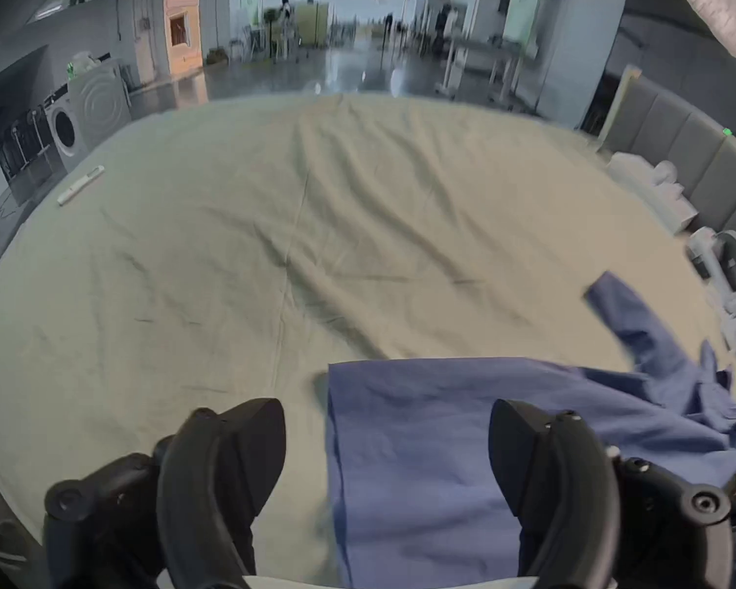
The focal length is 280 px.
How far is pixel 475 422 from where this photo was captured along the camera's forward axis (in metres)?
0.188

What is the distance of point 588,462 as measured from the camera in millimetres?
48

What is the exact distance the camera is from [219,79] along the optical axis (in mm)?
3135

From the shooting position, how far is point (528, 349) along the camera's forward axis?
22.8 centimetres

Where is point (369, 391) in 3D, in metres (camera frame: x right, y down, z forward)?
(0.000, 0.074, 0.203)

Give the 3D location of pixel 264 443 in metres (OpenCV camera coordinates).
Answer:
(-0.038, 0.054, 0.088)

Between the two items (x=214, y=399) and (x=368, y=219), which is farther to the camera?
(x=368, y=219)

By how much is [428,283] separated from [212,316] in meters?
0.212

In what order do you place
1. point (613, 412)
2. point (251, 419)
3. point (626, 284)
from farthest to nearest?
1. point (626, 284)
2. point (613, 412)
3. point (251, 419)

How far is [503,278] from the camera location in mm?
278

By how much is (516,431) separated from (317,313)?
7.58 inches

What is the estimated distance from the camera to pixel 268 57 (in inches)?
152.97

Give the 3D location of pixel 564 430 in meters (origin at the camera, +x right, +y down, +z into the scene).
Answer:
(0.058, 0.042, 0.063)

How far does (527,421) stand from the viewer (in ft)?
0.249

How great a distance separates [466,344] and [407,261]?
0.107 metres

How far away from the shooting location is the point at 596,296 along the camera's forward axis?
0.872 feet

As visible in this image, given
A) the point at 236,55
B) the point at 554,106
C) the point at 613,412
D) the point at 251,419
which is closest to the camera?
the point at 251,419

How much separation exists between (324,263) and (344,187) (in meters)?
0.142

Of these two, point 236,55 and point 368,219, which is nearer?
point 368,219

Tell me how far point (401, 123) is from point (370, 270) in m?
0.446

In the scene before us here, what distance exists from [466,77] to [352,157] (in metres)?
4.603

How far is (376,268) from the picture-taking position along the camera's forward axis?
28.0 cm
